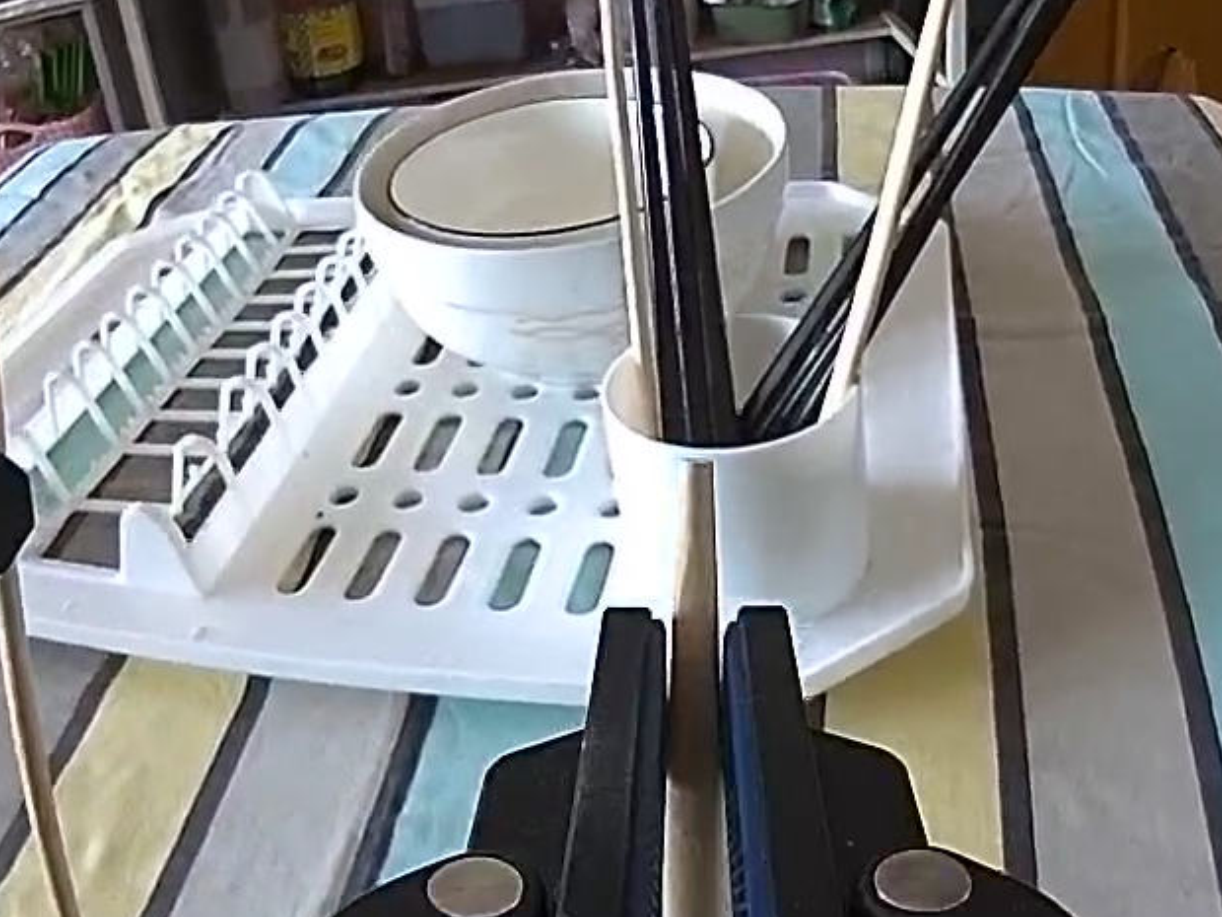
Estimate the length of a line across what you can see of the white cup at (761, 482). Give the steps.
Real size: about 6.3 cm
Edges: (615, 489), (865, 478)
Size in the image = sqrt((865 - 615)^2 + (489 - 478)^2) = 250 px
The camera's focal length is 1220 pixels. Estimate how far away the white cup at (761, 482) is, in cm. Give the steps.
Depth = focal length * real size / size in the image = 1220 * 6.3 / 250 = 30.7 cm
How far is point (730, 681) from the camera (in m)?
0.11
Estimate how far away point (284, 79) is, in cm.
166.1
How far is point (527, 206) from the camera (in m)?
0.46
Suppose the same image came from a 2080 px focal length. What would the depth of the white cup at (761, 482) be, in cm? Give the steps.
Depth = focal length * real size / size in the image = 2080 * 6.3 / 250 = 52.4 cm
